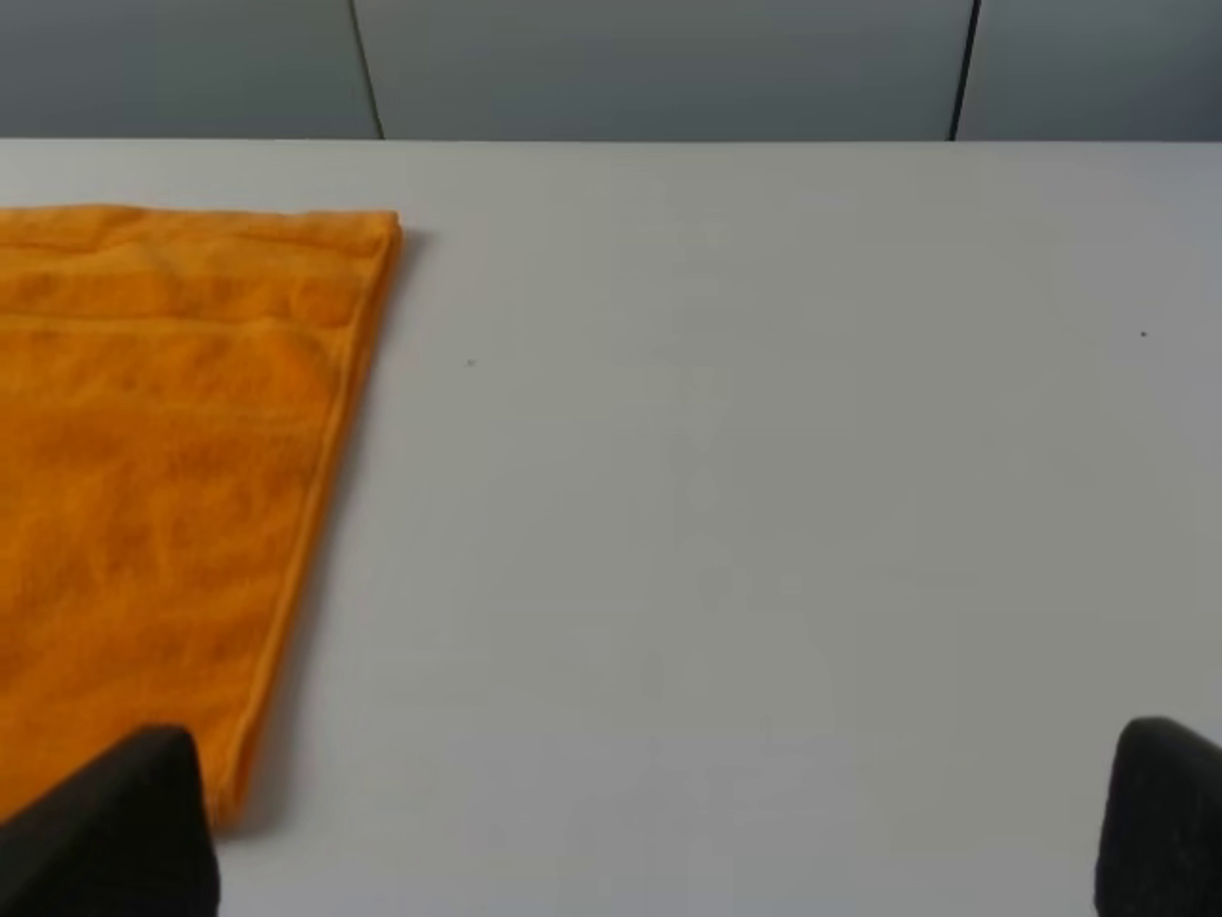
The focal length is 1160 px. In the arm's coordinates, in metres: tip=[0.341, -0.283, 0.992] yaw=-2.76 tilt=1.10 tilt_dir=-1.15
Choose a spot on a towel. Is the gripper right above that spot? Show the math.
Towel: at (165, 459)
Going straight down, the gripper lands: below the image
Gap right in the image ≈ -0.202 m
Gap up in the image ≈ 0.268 m
Image right, in the arm's axes = (cos(yaw), sin(yaw)) = (cos(-2.76), sin(-2.76)) = (-0.928, -0.372)
Image up, in the arm's axes = (-sin(yaw), cos(yaw)) = (0.372, -0.928)
Move = gap right · image right + gap up · image up = -0.202 · (-0.928, -0.372) + 0.268 · (0.372, -0.928) = (0.287, -0.174) m
New position = tip + move = (0.341, -0.283) + (0.287, -0.174) = (0.628, -0.457) m
Length of the move = √(0.287² + (-0.174)²) = 0.336 m
Lined up (within 0.02 m)? 0.336 ≥ 0.02, so no
